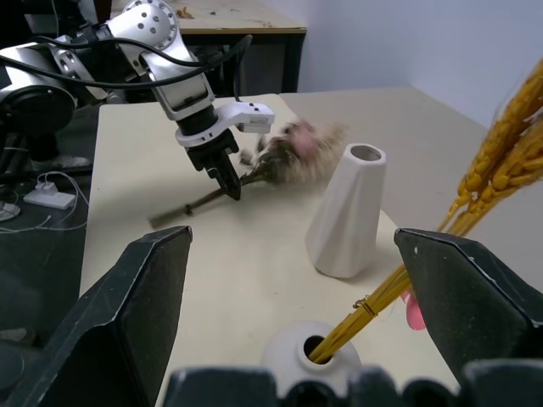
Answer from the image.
Figure out the length of the short rounded white vase at (342, 233). 0.140 m
The short rounded white vase at (342, 233) width? 0.059 m
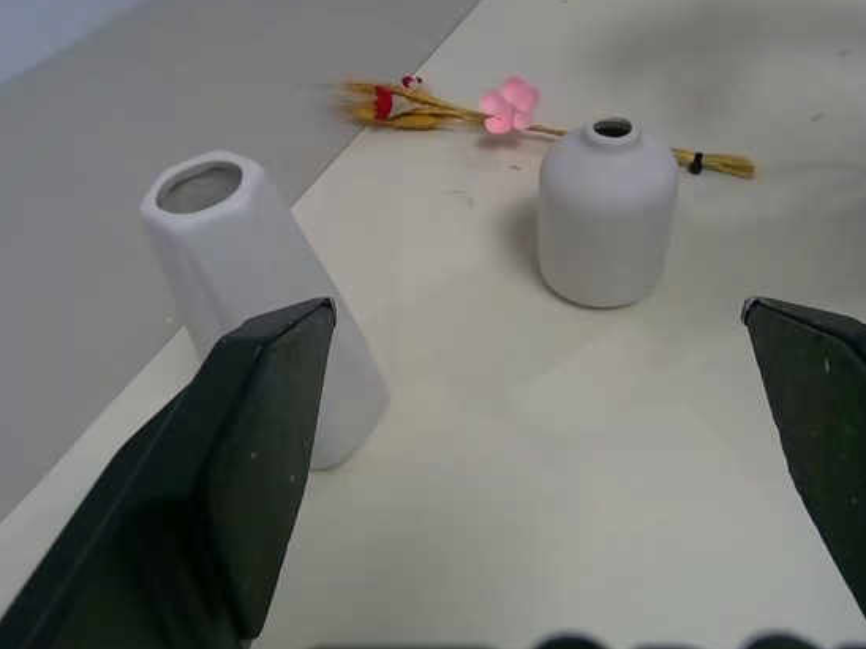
The pink flower at (508, 106) width? 0.037 m
